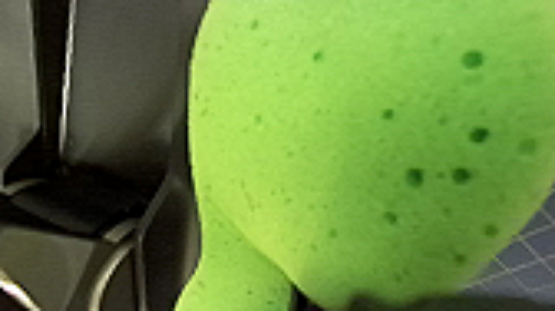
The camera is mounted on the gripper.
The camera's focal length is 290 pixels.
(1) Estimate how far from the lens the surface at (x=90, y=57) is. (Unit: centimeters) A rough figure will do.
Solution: 34 cm
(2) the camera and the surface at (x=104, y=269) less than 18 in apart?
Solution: yes
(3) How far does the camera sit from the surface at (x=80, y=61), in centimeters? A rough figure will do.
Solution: 35 cm
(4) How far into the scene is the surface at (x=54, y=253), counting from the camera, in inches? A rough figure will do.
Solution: 9 in
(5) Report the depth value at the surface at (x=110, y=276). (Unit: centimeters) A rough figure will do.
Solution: 27 cm
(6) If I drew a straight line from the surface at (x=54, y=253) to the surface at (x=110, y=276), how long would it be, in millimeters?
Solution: 57 mm
